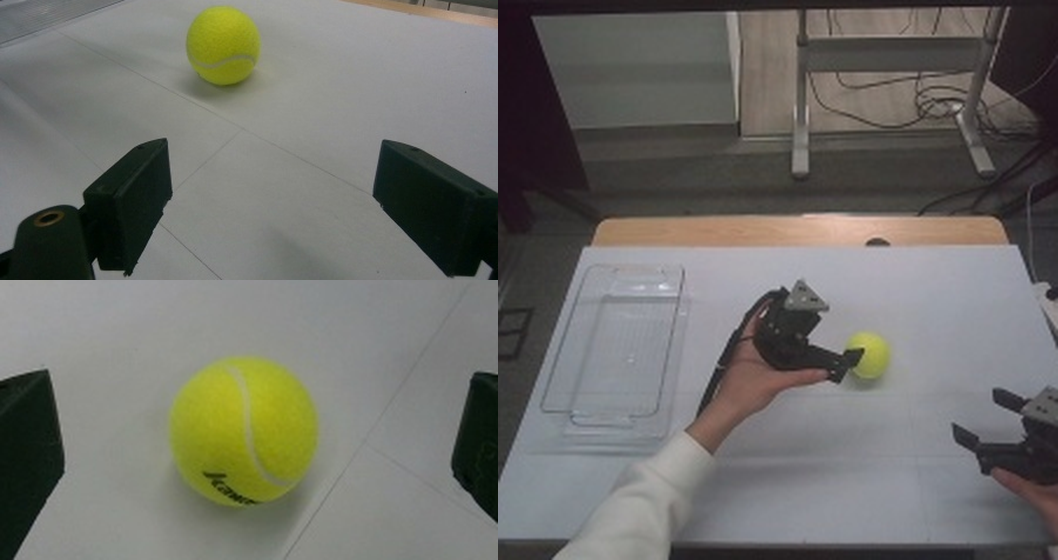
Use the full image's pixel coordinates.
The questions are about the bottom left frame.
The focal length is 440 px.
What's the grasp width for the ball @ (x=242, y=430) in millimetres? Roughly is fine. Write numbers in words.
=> sixty-two millimetres
